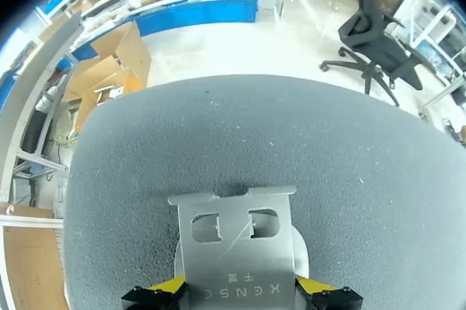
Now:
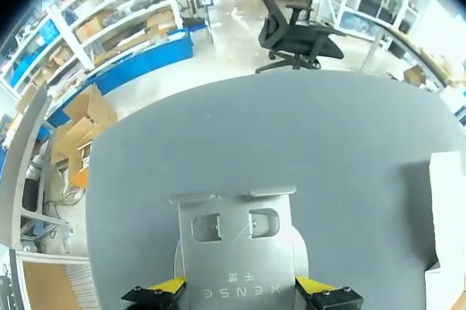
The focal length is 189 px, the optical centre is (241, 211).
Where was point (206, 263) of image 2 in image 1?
moved
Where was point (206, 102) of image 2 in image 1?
[354, 135]
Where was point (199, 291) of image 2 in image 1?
moved
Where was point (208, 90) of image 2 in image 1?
[355, 107]
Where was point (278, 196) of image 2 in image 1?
moved
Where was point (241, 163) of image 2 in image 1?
[376, 304]
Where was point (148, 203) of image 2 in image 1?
out of view
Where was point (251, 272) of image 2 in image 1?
moved
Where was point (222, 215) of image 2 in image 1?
moved
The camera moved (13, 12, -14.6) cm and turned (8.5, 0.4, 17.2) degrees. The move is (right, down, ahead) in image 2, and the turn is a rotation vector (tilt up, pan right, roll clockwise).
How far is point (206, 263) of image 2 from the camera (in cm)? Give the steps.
Match in image 1: it moved, so can't triangulate
Depth ≈ 10.1 cm
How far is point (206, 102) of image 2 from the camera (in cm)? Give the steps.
Match in image 1: (354, 135)
Lens distortion: too large to triangulate
Depth ≈ 27.8 cm
